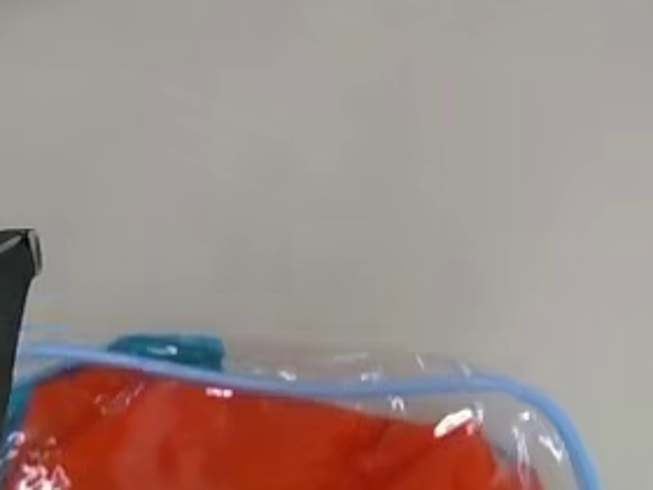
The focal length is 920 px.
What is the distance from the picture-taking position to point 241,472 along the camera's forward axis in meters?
0.259

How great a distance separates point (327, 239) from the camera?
1.206ft

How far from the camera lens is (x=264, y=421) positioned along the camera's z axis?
0.270 meters

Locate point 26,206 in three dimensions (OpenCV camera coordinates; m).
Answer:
(-0.118, -0.015, 0.361)

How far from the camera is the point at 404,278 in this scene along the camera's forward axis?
0.357m

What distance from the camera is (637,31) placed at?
0.500m

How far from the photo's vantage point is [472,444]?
271 mm

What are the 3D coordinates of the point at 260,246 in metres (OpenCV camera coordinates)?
(-0.026, 0.000, 0.361)

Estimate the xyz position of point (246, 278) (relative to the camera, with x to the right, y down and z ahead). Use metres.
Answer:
(-0.030, 0.012, 0.348)

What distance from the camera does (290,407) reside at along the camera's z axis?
0.276 metres

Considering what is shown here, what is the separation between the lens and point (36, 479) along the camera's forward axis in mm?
245

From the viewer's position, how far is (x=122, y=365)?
0.893ft
